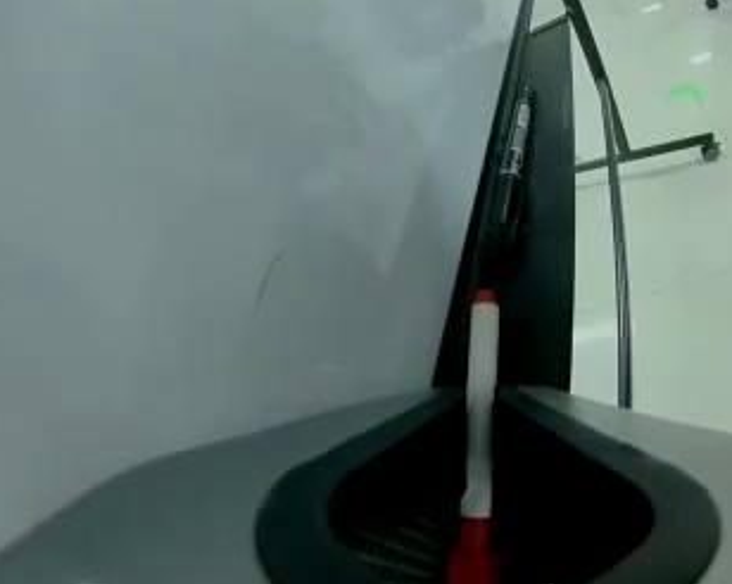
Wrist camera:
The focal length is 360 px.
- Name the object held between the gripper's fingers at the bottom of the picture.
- A white marker with red ends
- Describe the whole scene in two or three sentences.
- A gripper holds a white marker with red ends beside a large, pale whiteboard. A black marker rests on the dark ledge along the board's edge. On the right, a dark metal stand with a caster wheel sits on a pale, shiny floor.
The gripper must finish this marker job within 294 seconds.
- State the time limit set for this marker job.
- 294 seconds
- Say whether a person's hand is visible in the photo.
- No, none is visible.
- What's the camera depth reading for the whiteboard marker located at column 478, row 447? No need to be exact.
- About 11 cm from the camera.
